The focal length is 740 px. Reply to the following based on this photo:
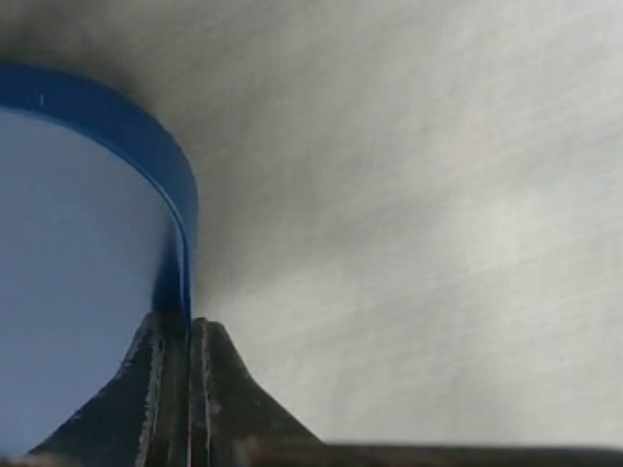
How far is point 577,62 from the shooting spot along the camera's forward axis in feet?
0.37

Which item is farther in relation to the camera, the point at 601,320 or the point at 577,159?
the point at 601,320

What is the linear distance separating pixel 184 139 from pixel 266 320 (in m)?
0.06

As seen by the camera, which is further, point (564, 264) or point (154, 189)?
point (564, 264)

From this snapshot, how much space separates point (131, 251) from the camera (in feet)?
0.44

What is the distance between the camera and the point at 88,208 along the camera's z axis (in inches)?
5.00

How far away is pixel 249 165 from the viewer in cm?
13.0

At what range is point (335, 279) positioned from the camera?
15.3 centimetres

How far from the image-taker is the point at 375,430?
0.662 feet

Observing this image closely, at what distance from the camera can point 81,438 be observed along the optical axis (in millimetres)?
81

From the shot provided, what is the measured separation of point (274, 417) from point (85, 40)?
0.211 feet

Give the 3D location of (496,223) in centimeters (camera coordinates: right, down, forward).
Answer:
(3.3, -0.2, 13.8)

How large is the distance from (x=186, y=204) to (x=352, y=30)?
37mm

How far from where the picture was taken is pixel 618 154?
4.92 inches

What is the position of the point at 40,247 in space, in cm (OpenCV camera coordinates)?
(-5.3, 0.3, 13.8)

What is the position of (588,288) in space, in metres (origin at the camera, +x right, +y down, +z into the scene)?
(0.053, 0.011, 0.151)

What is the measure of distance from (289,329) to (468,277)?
0.04 m

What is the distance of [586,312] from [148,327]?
0.09 metres

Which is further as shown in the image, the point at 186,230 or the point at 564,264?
the point at 564,264

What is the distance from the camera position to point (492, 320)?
161 mm

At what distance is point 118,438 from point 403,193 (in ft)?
0.23
